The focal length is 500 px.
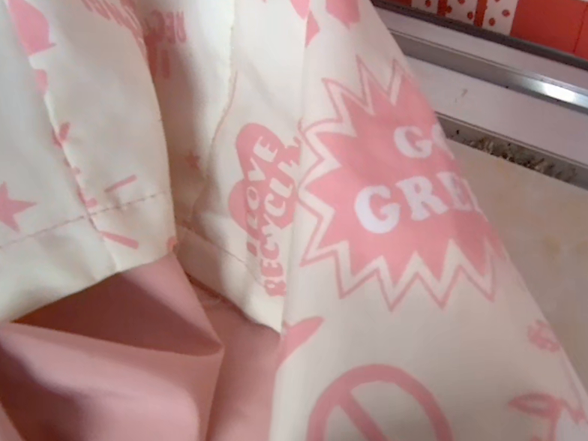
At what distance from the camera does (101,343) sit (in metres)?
0.138

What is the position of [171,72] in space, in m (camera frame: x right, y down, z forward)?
(-0.036, -0.041, 0.165)

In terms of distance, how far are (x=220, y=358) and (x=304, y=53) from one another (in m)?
0.084

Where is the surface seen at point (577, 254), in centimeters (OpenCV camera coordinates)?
(9.4, 1.0, 15.4)

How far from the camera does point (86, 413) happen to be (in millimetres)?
137

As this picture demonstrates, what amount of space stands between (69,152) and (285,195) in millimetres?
57

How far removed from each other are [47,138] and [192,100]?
0.045 meters

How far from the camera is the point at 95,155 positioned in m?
0.141

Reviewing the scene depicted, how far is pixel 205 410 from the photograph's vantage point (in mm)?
145

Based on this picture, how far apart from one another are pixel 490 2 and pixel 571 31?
1.44 inches

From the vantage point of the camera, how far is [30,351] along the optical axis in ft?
0.429

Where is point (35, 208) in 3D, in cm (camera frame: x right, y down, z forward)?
(-6.3, -0.2, 13.7)

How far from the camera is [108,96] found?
0.142 m

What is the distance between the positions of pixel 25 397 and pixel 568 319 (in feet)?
0.503

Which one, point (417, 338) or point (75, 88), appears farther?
point (75, 88)

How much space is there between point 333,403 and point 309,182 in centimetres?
4.6

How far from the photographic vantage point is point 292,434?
0.350ft

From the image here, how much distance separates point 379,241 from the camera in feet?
0.354

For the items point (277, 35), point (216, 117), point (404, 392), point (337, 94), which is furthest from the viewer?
point (216, 117)

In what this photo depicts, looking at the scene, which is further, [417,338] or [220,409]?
[220,409]

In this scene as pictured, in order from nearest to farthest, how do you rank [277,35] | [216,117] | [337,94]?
1. [337,94]
2. [277,35]
3. [216,117]

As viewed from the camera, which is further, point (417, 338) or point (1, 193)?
point (1, 193)

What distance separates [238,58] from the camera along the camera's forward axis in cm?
15.8
